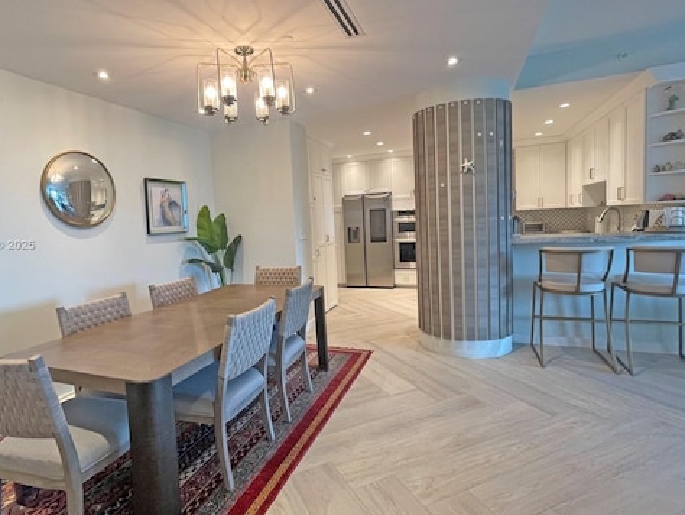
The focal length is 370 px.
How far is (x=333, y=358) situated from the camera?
143 inches

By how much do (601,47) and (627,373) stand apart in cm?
280

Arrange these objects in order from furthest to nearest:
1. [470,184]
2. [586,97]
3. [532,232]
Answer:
[532,232]
[586,97]
[470,184]

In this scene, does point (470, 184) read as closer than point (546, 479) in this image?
No

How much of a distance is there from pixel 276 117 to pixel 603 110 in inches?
143

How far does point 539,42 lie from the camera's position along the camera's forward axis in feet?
11.2

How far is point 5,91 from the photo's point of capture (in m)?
2.32

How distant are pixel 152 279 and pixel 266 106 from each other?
2.30 m

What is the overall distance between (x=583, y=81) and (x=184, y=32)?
3.50 meters

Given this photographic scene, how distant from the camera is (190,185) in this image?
4065 mm

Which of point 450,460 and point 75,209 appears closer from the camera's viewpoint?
point 450,460

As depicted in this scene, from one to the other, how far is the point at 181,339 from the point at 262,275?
1.79 metres

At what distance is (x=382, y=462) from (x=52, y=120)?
3278 mm

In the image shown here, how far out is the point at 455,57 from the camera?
9.01ft

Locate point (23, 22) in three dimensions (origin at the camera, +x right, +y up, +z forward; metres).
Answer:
(-1.69, 1.24, 1.80)

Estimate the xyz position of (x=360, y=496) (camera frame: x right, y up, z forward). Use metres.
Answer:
(0.07, -1.14, 1.84)

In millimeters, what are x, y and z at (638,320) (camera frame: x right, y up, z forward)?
(2464, -520, 3406)

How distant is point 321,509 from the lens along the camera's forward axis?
176 centimetres

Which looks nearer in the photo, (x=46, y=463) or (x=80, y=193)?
(x=46, y=463)

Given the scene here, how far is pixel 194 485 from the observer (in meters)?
1.89

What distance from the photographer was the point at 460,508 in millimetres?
1790

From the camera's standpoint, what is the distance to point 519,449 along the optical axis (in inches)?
87.5

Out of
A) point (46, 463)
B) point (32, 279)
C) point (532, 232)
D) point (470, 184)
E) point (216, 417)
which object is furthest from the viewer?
point (532, 232)
